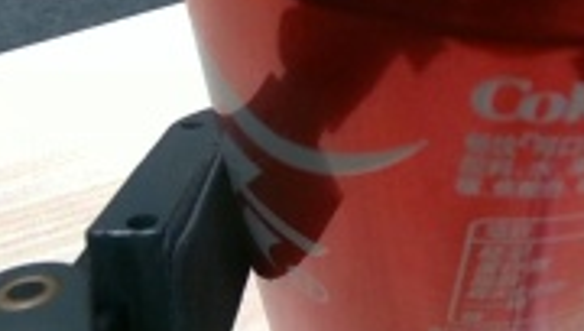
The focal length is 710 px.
Calculate the distance from the upright red can at pixel column 514, row 157 to pixel column 345, row 56. -> approximately 1.4 cm
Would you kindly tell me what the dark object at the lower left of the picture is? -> A black gripper finger
Assess if pixel column 345, row 56 is at a larger distance from the camera than pixel column 47, row 8. Write 1 for yes and 0 for no. -> 0
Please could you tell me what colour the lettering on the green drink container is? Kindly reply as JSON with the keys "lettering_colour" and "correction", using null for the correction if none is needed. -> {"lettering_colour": "pale grey or white", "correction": "The drink container is red, not green."}
Give me the direct distance from pixel column 559, row 8 to pixel column 215, row 183. -> approximately 5.3 cm
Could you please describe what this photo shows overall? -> A red drink container with pale lettering and curved stripes fills much of the view, with a dark shadow falling across it. A black gripper part sits against its left side, and a pale, wood-grained surface is visible behind them.
